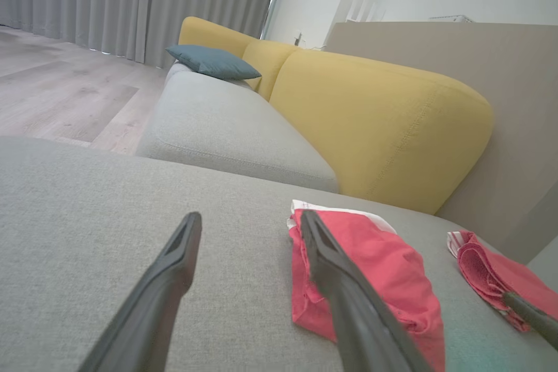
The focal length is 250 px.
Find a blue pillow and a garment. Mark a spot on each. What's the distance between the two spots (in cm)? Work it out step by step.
Blue pillow: at (214, 62), depth ≈ 153.3 cm
Garment: at (388, 261), depth ≈ 25.2 cm
Gap in the image plane ≈ 95.6 cm
Depth gap = 153.3 − 25.2 = 128.1 cm
Distance = √(gap in the image plane² + depth gap²) = √(95.6² + 128.1²) = 159.8 cm
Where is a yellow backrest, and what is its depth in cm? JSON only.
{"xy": [392, 120], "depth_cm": 65.2}
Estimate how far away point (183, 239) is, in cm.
8.9
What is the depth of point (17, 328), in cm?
15.8
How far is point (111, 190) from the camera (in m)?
0.304
